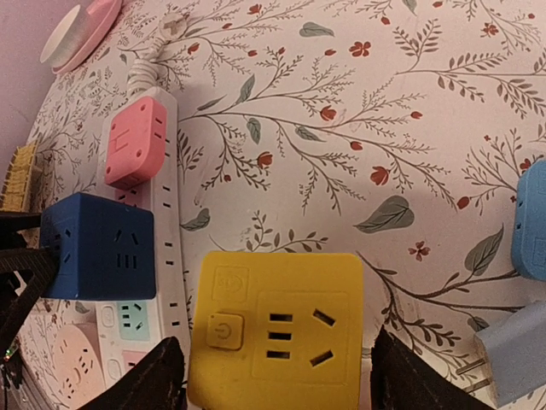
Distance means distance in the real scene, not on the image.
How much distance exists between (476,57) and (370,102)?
8.9 centimetres

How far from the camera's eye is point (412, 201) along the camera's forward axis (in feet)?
0.500

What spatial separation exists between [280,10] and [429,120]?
17.2cm

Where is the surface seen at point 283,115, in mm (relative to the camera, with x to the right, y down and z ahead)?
(6, -62, 199)

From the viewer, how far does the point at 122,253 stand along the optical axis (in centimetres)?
15.2

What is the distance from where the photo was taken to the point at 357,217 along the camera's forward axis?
0.163 metres

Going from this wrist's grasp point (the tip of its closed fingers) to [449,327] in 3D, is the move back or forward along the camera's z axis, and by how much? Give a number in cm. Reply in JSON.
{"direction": "forward", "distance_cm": 3.4}

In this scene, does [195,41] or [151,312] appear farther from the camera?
[195,41]

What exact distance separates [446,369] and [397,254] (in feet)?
0.239

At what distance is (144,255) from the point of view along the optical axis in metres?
0.168

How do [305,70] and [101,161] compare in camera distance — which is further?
[101,161]

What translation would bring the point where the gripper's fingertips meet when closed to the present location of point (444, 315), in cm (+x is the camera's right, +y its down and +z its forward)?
(9.0, 0.8, 3.7)

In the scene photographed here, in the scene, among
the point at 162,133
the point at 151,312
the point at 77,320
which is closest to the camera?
the point at 151,312

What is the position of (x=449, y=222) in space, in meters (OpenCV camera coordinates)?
(0.097, 0.011, 0.141)

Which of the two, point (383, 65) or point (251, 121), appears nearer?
point (383, 65)

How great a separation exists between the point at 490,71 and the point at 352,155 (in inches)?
4.69

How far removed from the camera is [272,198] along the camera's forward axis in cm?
18.7

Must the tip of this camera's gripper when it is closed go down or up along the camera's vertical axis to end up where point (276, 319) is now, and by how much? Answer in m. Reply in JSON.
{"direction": "up", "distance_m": 0.018}

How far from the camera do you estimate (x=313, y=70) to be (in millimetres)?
199

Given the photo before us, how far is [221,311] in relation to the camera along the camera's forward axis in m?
0.085

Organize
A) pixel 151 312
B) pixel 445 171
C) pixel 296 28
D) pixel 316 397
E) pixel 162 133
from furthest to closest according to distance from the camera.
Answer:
pixel 296 28
pixel 162 133
pixel 151 312
pixel 445 171
pixel 316 397

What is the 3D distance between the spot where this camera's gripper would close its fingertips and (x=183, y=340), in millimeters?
116

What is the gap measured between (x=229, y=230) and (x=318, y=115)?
0.098 m

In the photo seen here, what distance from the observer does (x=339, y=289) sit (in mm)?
84

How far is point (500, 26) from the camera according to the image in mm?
146

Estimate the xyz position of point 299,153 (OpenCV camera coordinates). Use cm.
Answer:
(1.6, -3.2, 18.8)

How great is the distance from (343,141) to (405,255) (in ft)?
0.261
